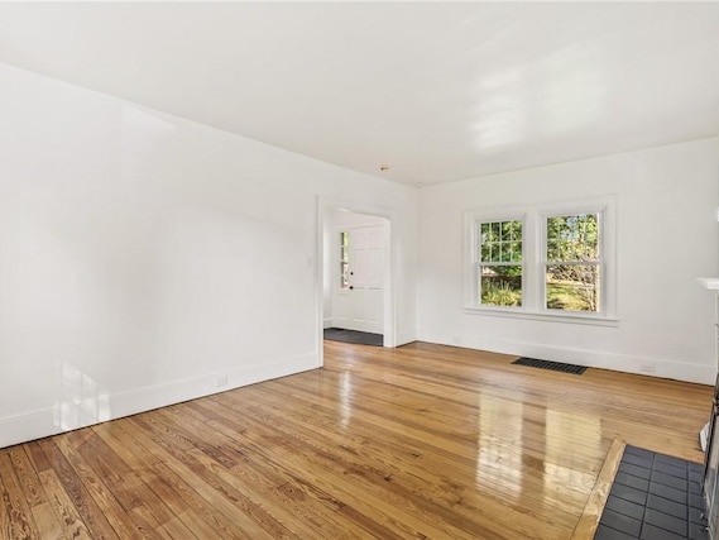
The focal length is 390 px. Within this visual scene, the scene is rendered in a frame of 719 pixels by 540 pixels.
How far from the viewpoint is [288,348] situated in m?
4.54

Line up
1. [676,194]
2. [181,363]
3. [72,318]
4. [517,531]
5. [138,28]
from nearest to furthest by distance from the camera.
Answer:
[517,531]
[138,28]
[72,318]
[181,363]
[676,194]

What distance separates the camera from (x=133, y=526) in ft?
6.04

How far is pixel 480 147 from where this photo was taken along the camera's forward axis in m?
4.47

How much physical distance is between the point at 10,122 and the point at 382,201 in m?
4.27

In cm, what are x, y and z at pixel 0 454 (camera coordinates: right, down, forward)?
(-238, 122, 249)

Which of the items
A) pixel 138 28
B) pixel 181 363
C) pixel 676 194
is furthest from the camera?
pixel 676 194

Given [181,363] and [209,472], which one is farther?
[181,363]

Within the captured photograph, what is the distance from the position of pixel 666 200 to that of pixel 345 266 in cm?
518

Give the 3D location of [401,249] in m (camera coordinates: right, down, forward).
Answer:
(0.65, -0.32, 6.27)

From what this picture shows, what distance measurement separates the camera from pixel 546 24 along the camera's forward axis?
2256 millimetres

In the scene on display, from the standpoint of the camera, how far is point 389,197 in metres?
6.04

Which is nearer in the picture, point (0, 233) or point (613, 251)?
point (0, 233)

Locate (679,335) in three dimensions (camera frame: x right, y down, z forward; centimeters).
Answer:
(350, 72, 444)

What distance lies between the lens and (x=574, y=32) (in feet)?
7.66

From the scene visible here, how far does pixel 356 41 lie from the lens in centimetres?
237

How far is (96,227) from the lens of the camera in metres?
3.01

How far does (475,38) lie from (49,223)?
3.18m

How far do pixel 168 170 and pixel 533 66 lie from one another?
9.99 feet

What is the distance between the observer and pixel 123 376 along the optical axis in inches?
125

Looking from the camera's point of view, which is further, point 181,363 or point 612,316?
point 612,316

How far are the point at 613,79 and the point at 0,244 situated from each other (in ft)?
14.7

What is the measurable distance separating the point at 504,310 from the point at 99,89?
17.5 feet
